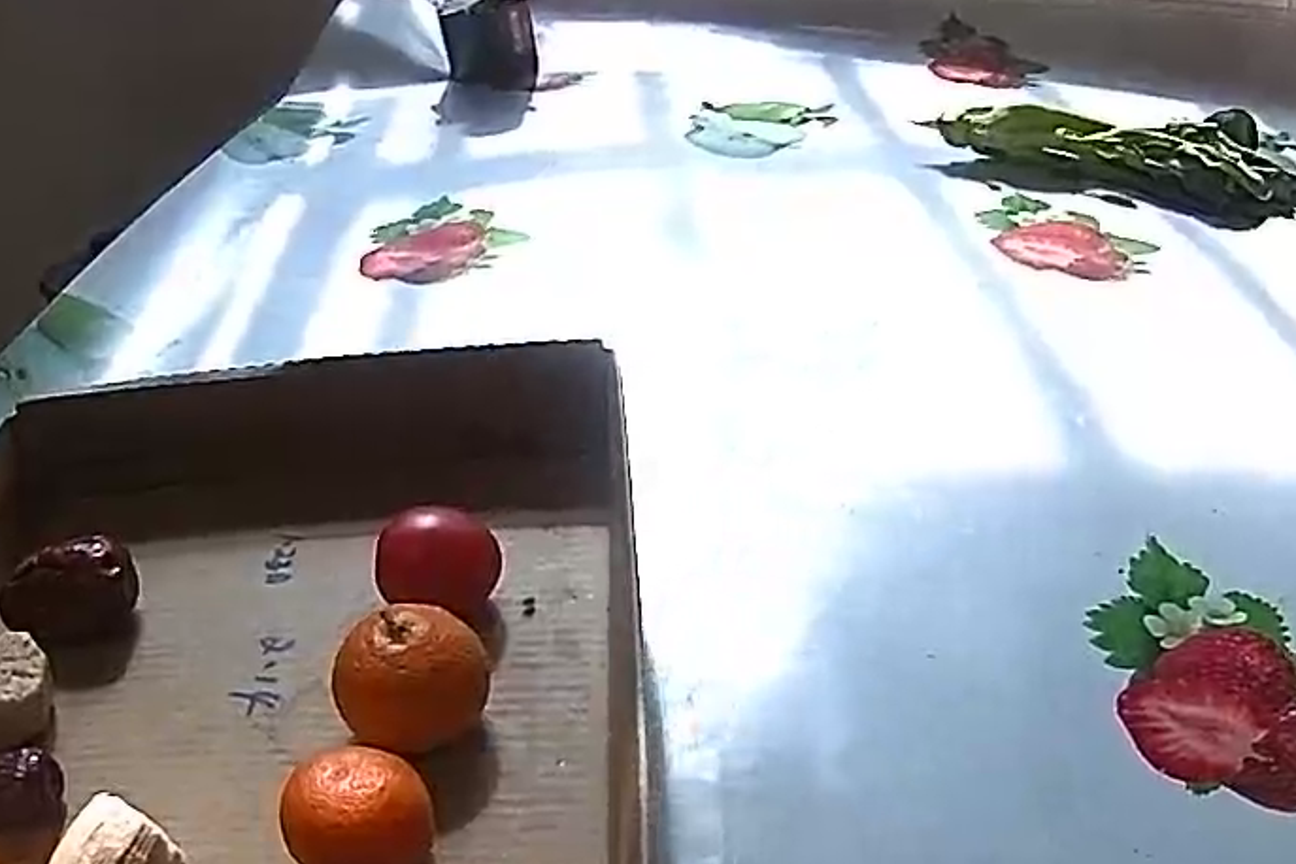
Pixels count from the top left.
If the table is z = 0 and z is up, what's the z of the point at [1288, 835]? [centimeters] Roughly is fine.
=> 0 centimetres.
